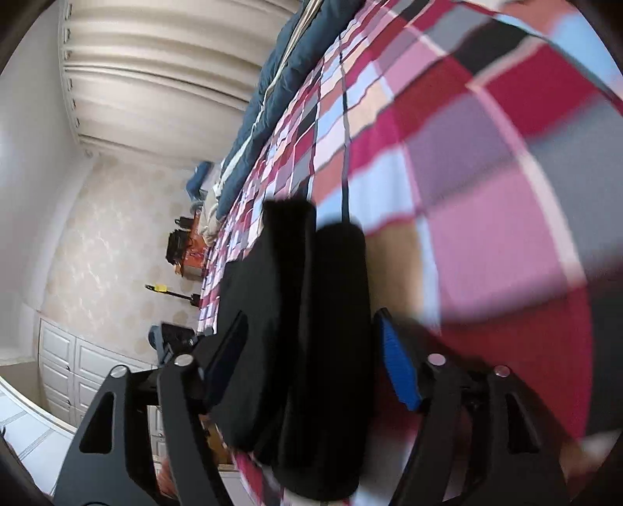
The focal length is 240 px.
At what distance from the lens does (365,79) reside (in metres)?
0.231

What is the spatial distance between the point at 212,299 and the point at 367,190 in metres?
0.784

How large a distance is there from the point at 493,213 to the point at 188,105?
1832 mm

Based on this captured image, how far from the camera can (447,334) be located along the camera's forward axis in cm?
8.6

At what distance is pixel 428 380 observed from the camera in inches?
2.58

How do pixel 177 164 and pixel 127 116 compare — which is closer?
pixel 127 116

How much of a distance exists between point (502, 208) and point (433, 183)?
0.154 ft

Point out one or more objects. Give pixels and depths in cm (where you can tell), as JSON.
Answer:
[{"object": "pants", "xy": [311, 311]}, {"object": "plaid bedspread", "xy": [467, 164], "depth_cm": 9.6}]

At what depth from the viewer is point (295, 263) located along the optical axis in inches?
4.69

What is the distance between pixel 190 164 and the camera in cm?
198.4

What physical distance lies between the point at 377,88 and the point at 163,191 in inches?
98.86

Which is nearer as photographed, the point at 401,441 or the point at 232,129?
the point at 401,441

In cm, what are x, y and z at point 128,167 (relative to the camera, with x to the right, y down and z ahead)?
(-199.0, -92.2, 192.4)

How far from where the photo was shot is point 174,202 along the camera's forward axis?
6.969 ft

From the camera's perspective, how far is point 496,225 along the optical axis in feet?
0.254

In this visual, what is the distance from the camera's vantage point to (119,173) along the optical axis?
186.9 centimetres

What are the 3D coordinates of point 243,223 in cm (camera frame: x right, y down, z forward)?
(-18.1, -7.6, 62.0)

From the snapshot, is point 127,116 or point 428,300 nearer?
point 428,300
